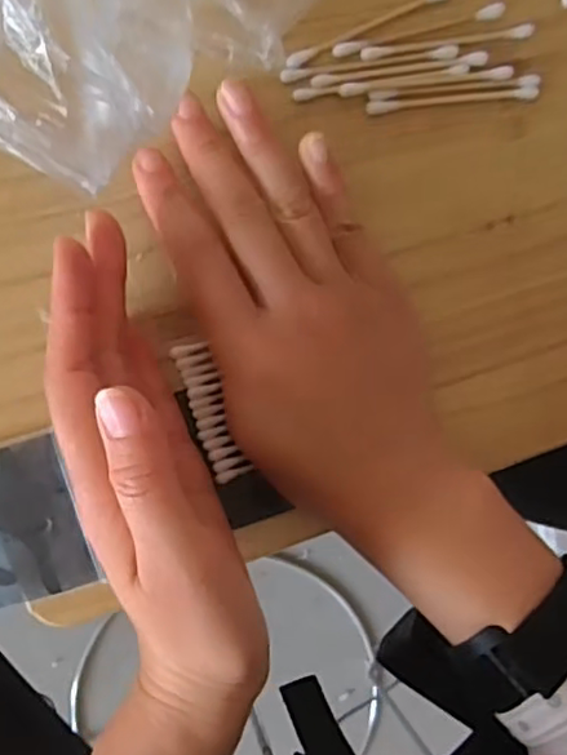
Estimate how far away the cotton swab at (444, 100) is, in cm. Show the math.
Endpoints: (365, 107), (538, 95)
Physical size ≈ 6.9 cm
Size in pixels = sqrt((538 - 365)^2 + (107 - 95)^2) = 173 px
Focal length ≈ 760 px
Depth = focal length * physical size / size in pixels = 760 * 6.9 / 173 = 30.3 cm
